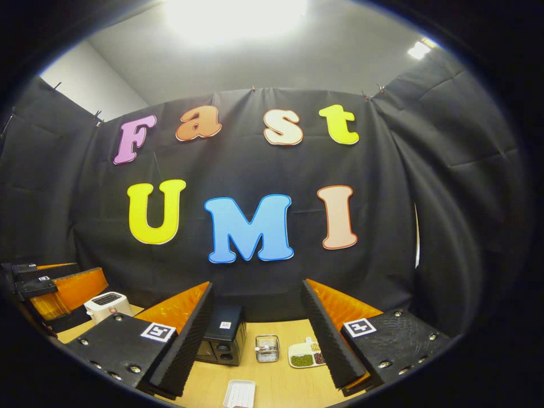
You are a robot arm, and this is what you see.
Looking through the camera, the spot at pixel (153, 88) is about 58.9 inches away.
The range offset of the spot at pixel (338, 93) beyond the spot at pixel (180, 125) is 6.4 inches.
By my estimate, the spot at pixel (145, 266) is 24.4 inches from the camera.
From the spot at pixel (194, 208) to the spot at pixel (343, 180) it is 25.4 inches.
In camera coordinates, the spot at pixel (194, 208) has a depth of 27.0 inches.
Taking depth into account, the spot at pixel (217, 297) and the spot at pixel (153, 88) are 103.1 inches apart.
The spot at pixel (343, 180) lies at roughly 29.9 inches from the camera.
The camera depth at the spot at pixel (217, 297) is 24.7 inches.
